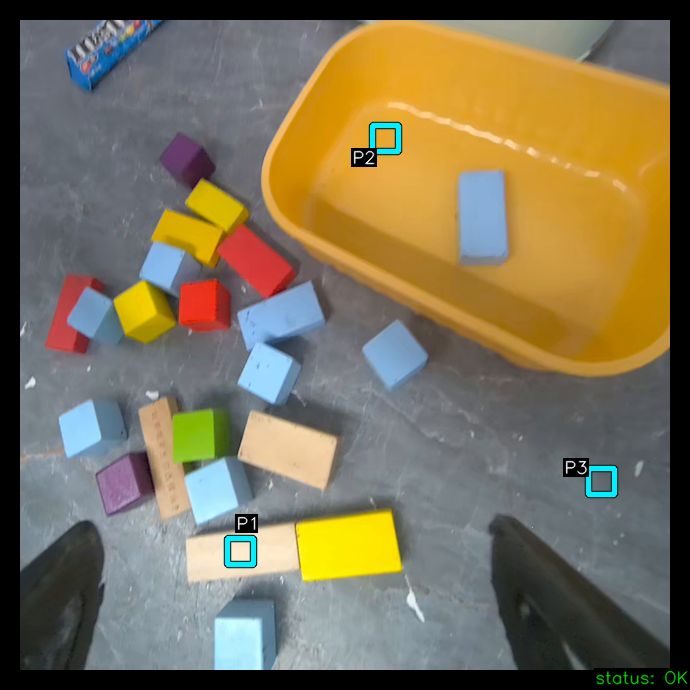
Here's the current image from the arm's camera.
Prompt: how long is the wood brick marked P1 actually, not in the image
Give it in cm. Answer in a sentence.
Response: The object referred to as the wood brick marked P1 is roughly 7.4 cm long.

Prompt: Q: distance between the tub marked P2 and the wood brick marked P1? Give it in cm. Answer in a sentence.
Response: The straight-line distance between the tub marked P2 and the wood brick marked P1 is 29.8 cm.

